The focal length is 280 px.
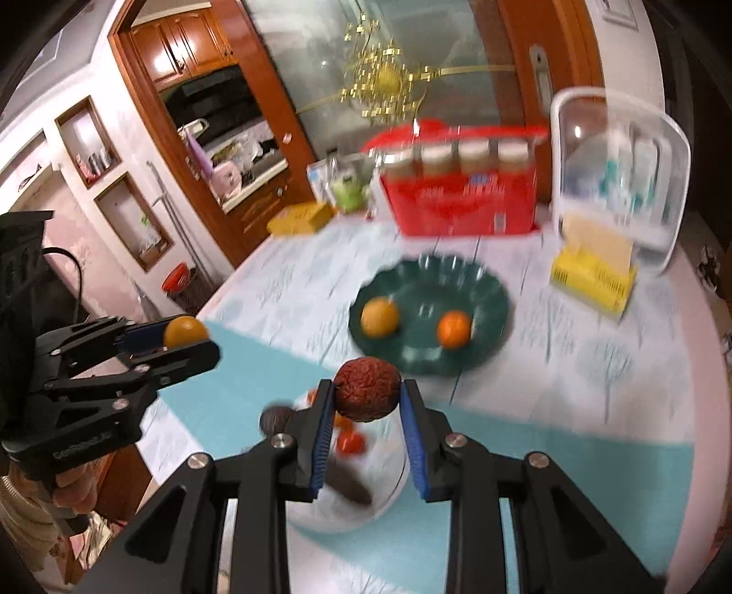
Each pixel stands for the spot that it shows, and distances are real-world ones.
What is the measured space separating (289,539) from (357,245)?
1.883ft

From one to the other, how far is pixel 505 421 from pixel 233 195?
1691 millimetres

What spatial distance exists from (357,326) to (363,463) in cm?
20.2

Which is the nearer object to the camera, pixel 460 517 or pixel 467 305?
pixel 460 517

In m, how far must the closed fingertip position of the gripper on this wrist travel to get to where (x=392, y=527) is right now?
0.226

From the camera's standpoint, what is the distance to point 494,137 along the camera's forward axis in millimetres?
354

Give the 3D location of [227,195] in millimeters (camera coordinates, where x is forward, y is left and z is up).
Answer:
(1384, 818, 696)

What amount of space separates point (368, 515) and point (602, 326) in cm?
40.0

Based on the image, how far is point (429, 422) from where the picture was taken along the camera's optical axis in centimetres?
8.9

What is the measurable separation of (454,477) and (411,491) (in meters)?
0.247

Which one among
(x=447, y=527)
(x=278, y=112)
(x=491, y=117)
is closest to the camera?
(x=447, y=527)

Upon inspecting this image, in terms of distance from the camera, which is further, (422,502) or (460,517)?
(422,502)

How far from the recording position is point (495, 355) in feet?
1.118

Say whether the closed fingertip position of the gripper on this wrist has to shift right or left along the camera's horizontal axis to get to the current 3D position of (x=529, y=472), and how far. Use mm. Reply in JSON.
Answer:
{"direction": "right", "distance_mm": 44}

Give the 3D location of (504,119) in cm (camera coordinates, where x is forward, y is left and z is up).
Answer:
(46.3, -31.2, 44.5)

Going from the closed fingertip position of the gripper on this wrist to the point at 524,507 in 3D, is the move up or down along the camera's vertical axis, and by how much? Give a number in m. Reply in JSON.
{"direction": "down", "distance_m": 0.017}

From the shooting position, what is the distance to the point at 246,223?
1.486 metres

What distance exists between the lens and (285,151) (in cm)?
75.1

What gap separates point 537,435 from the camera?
253 mm

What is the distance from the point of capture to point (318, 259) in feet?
2.075

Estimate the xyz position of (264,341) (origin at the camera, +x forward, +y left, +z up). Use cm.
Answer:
(50.3, 19.4, -5.0)

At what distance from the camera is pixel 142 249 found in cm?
131.5

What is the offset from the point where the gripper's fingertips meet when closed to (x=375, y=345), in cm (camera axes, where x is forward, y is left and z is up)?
(27.0, -1.2, -0.8)

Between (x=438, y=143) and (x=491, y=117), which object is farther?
(x=491, y=117)

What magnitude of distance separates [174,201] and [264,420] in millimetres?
1510

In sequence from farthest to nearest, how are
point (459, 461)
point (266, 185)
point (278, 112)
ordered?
point (266, 185) > point (278, 112) > point (459, 461)

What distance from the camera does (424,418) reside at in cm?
9.1
